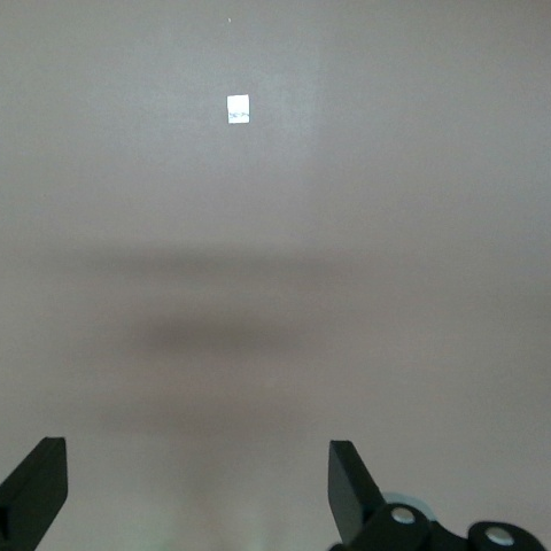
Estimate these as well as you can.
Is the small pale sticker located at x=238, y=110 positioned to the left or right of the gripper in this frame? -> Right.
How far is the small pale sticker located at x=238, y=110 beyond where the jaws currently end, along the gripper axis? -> 369 millimetres.
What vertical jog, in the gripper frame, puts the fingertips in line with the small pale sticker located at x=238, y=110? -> 226 millimetres up.
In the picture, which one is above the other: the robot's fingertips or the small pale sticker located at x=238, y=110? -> The small pale sticker located at x=238, y=110.
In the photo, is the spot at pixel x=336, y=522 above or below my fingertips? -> Below.
